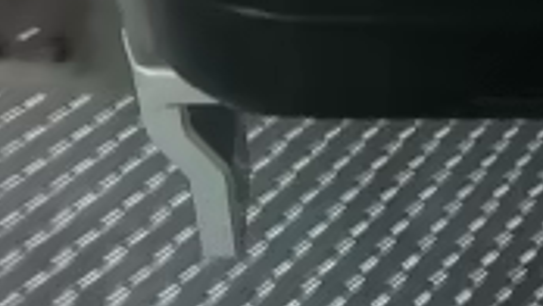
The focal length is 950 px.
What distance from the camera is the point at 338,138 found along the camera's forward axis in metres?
0.467

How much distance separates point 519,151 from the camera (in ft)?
1.586

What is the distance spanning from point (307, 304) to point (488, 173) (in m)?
0.131

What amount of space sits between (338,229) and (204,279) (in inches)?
2.70

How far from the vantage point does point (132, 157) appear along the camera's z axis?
43.4 centimetres

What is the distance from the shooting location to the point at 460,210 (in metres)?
0.448

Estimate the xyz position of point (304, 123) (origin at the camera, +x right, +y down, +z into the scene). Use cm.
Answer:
(1.6, -1.5, 46.8)

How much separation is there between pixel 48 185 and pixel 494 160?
0.218 m

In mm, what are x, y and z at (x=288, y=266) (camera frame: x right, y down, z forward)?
(7, 49, 407)

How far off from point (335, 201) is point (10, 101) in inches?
6.09

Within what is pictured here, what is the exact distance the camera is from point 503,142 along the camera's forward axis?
0.487 m

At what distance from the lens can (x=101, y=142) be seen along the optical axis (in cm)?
43.6

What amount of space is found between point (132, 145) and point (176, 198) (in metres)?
0.036

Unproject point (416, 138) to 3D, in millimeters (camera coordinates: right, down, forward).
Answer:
(74, -7, 477)

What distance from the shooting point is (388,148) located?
0.469m

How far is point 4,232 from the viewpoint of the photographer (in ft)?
1.303

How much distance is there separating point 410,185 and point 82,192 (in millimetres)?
153

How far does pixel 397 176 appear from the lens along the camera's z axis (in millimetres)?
456
